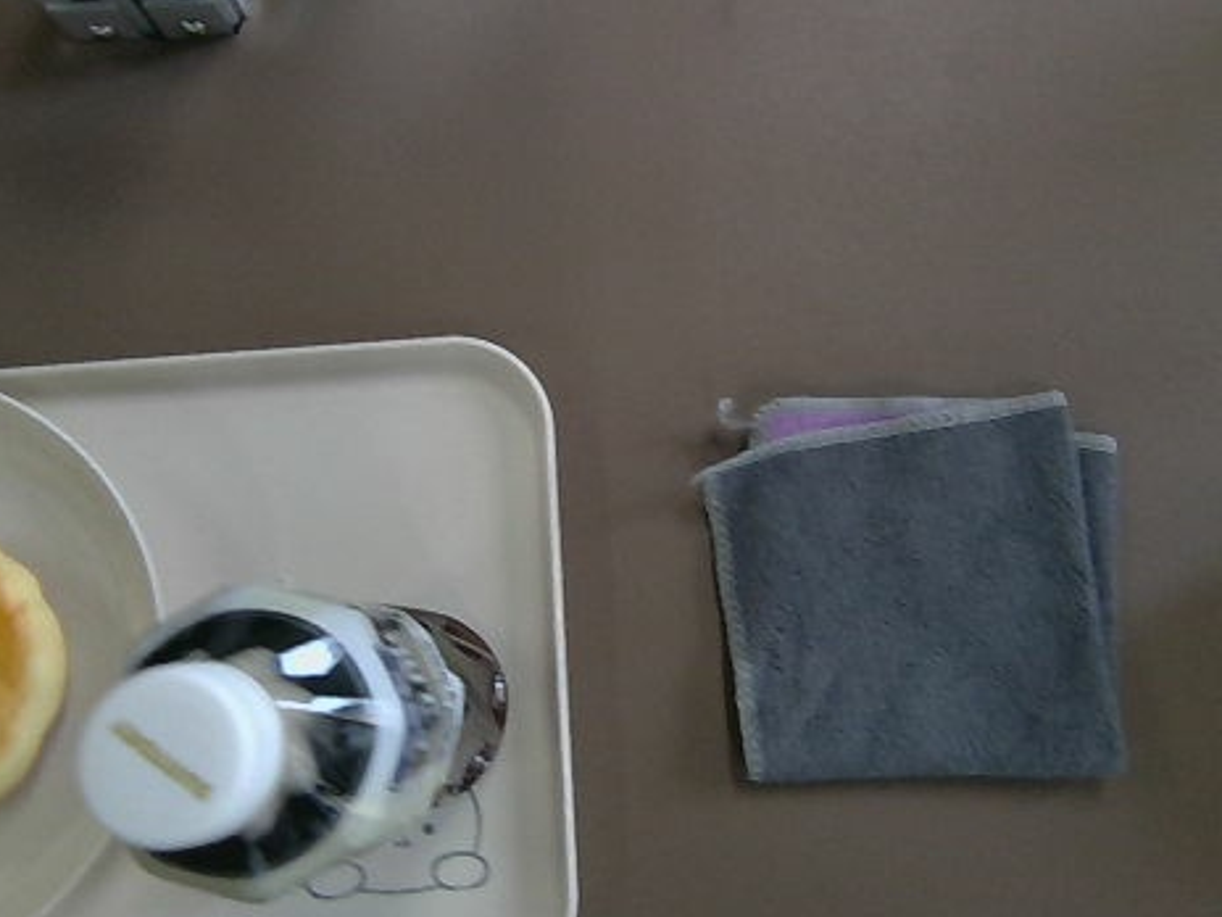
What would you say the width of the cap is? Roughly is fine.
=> 4 centimetres
